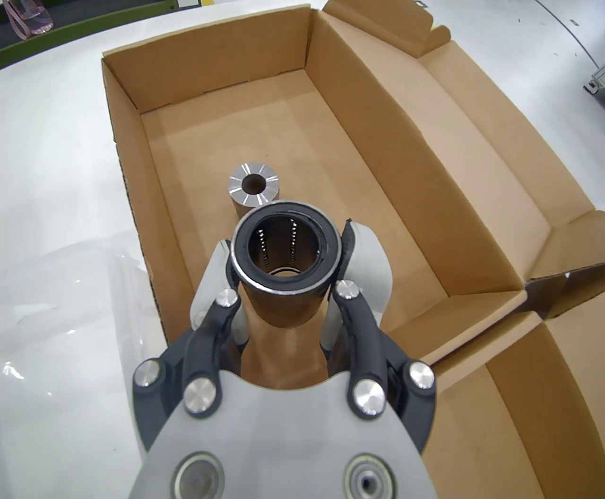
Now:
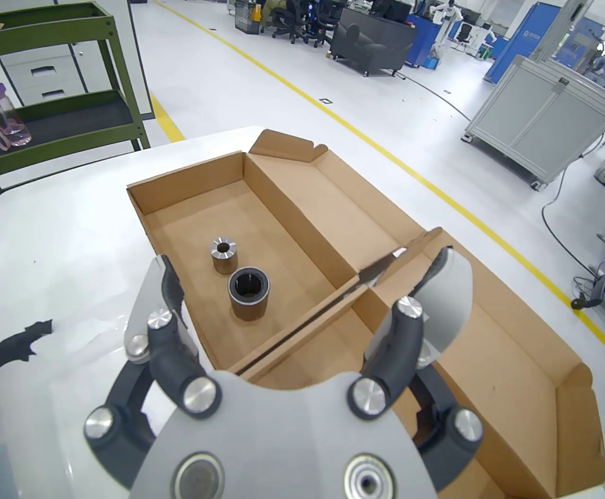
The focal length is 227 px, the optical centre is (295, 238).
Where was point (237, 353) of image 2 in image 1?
[258, 378]
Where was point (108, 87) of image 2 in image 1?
out of view
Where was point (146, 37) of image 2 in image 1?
out of view
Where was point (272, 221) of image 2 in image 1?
[345, 148]
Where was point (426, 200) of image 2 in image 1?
hidden
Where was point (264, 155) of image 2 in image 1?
[349, 22]
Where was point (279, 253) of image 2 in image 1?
[351, 207]
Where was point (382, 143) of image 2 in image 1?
[485, 70]
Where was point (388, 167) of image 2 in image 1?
hidden
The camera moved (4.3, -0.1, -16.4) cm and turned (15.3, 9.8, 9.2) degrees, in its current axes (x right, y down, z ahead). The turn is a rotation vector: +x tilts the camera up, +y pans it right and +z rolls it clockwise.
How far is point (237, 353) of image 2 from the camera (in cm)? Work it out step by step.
Same point in image 1: (258, 378)
Lens distortion: small
Without the rotation = (258, 378) rotated by (-15.3, -9.8, -9.2) degrees = (238, 500)
Parallax in y = 500 − 353 = 147 px
Pixels from centre = 500 − 238 = 262 px
Depth = (focal length × move down − pixels from centre × move ahead) ÷ parallax = (227 × (-0.1) − 262 × (-16.4)) ÷ 147 = (-22.7 − (-4296.8)) ÷ 147 = 4274.1 ÷ 147 = 29.1 cm
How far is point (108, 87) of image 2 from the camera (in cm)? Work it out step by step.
Same point in image 1: out of view, so can't triangulate
Depth ≈ 134.1 cm
